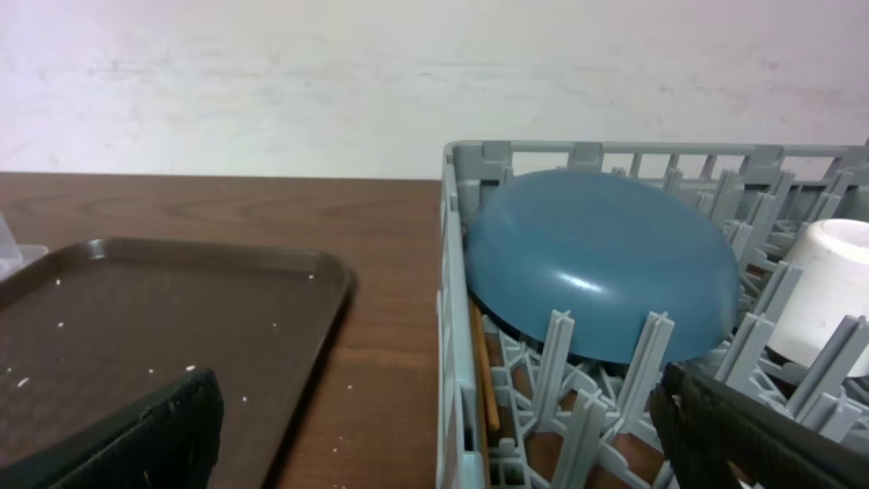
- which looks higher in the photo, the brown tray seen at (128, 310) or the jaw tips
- The brown tray seen at (128, 310).
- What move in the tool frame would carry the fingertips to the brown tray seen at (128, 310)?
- Left: 25.5 cm, then down: 13.3 cm, then forward: 23.6 cm.
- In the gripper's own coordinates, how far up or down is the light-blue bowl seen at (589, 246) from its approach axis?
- Down: 4.6 cm.
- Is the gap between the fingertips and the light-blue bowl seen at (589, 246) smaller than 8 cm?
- Nope.
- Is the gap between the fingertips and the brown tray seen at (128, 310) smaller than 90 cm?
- Yep.
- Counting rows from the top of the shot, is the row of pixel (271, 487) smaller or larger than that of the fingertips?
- Larger.
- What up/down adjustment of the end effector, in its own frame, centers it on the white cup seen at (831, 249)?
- Down: 4.5 cm.
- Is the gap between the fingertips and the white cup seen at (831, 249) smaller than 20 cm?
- Nope.
